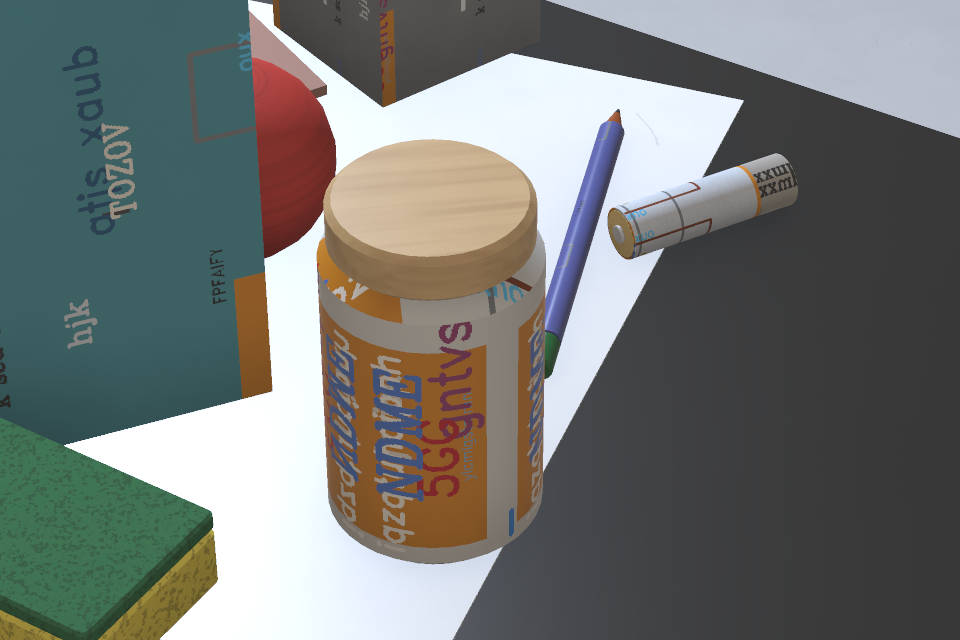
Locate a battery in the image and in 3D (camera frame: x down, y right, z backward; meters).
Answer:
(702, 206), at (-0.038, 0.074, -0.949)

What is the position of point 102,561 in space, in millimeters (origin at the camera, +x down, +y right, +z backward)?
(68, -106, -796)

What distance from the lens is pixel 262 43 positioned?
1.048 m

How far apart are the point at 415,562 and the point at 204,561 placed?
0.062m

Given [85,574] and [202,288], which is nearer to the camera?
[85,574]

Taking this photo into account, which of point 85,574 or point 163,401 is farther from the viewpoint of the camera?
point 163,401

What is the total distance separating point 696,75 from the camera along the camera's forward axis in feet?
3.411

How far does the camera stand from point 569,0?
2.606 meters

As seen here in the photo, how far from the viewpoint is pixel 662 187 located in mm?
984

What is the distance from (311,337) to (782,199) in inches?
6.68

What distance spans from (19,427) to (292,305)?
0.405 ft

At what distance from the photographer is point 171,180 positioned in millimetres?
834

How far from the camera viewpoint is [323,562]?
83.6cm

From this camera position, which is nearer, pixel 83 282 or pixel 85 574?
pixel 85 574

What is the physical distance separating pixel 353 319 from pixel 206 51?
9.3 centimetres

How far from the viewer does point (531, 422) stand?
0.816m

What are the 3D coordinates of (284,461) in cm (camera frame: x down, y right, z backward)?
(4.3, -6.0, -87.2)

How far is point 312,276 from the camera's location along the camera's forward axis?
945 millimetres
